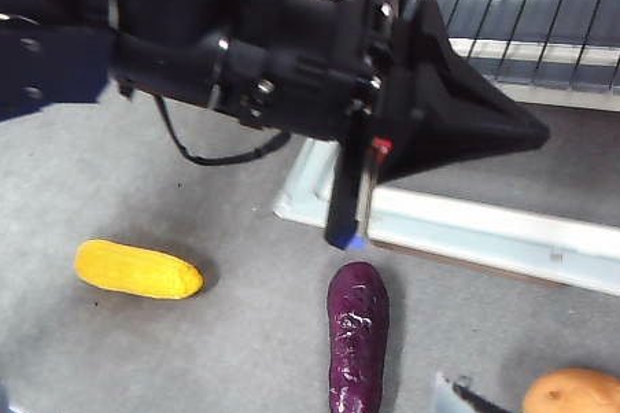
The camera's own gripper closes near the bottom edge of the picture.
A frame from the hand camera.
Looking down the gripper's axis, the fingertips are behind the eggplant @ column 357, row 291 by 11.6 inches.
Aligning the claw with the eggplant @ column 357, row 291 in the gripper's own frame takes 3.7 inches right and 3.9 inches down.
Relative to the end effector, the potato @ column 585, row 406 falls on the right.
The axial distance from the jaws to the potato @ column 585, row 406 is 7.0 inches.
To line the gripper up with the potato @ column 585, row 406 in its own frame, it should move 7.7 inches right and 4.7 inches down.
